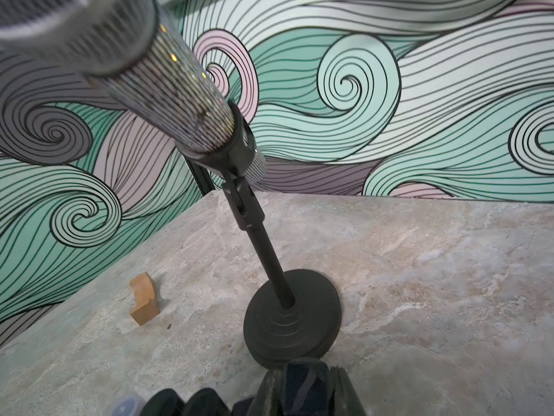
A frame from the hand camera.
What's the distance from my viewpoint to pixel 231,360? ~23.2 centimetres
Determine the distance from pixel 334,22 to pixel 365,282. ~30.8 centimetres
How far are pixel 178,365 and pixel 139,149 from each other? ~42.7 centimetres
